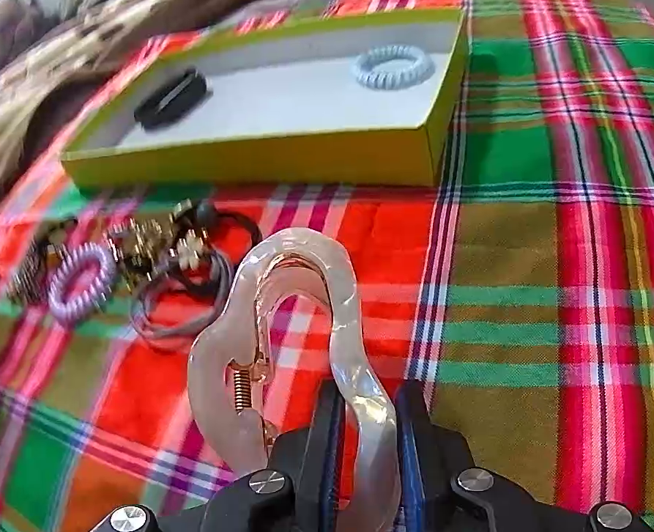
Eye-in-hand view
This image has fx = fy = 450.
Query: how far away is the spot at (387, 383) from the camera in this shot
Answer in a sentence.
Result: That's 0.151m.
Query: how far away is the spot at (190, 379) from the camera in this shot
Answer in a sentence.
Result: That's 0.117m.
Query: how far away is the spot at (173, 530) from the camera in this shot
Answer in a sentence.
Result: That's 0.068m.
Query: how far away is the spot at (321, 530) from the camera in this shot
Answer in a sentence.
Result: That's 0.068m.
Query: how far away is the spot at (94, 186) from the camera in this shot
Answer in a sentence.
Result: That's 0.305m.
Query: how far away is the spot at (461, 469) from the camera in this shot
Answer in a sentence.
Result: That's 0.081m.
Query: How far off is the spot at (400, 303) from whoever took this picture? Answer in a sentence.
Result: It's 0.169m away.
